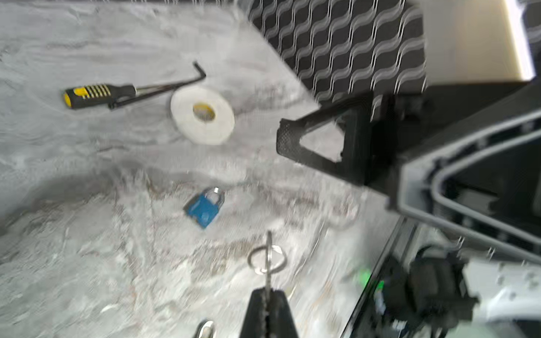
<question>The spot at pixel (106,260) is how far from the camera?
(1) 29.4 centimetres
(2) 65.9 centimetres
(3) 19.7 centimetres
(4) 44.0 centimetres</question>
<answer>1</answer>
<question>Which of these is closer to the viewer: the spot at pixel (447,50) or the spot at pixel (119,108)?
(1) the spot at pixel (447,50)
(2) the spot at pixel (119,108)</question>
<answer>1</answer>
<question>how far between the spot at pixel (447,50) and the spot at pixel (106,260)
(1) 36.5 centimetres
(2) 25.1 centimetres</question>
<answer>1</answer>
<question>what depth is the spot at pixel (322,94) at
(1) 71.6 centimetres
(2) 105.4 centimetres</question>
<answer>1</answer>
